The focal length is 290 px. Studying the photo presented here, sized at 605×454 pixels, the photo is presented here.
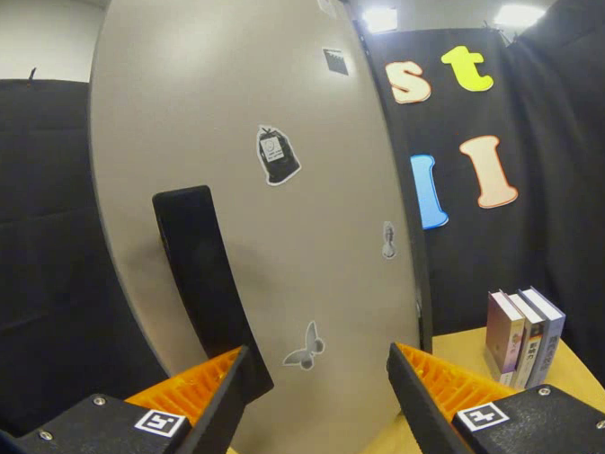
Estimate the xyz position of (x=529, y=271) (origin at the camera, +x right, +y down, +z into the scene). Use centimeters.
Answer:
(84.8, 19.4, 86.1)

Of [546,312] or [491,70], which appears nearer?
[546,312]

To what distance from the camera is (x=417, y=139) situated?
0.978 metres

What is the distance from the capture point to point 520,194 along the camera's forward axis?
2.840 feet

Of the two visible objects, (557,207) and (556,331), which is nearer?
(556,331)

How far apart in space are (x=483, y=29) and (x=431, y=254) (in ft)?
4.047

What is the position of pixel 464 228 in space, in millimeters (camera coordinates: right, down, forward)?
(577, 8, 944)

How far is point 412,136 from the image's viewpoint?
3.227 ft

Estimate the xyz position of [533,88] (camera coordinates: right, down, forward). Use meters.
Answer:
(0.907, -0.642, 0.772)

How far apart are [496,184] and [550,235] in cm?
31.3

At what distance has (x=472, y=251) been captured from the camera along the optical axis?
3.077ft

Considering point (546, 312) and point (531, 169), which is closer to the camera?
point (546, 312)

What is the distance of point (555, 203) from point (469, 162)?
388 millimetres

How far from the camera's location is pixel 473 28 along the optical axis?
0.869m

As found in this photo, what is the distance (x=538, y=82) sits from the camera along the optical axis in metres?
0.731

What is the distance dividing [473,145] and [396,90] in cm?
38.1

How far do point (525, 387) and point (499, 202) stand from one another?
0.751 meters

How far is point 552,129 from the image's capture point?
0.744 m

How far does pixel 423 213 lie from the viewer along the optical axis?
989 mm

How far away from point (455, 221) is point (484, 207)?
0.420 ft

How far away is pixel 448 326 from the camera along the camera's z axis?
38.32 inches
